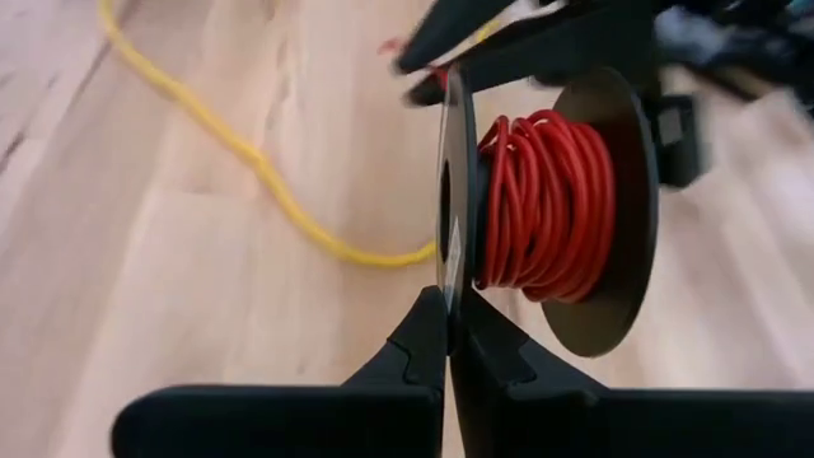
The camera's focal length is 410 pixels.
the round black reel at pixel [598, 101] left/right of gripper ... Right.
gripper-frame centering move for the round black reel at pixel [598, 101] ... 3.6 centimetres right, then 5.1 centimetres up.
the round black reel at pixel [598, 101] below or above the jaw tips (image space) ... Above.
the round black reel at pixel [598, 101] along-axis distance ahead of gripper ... 1.0 centimetres.
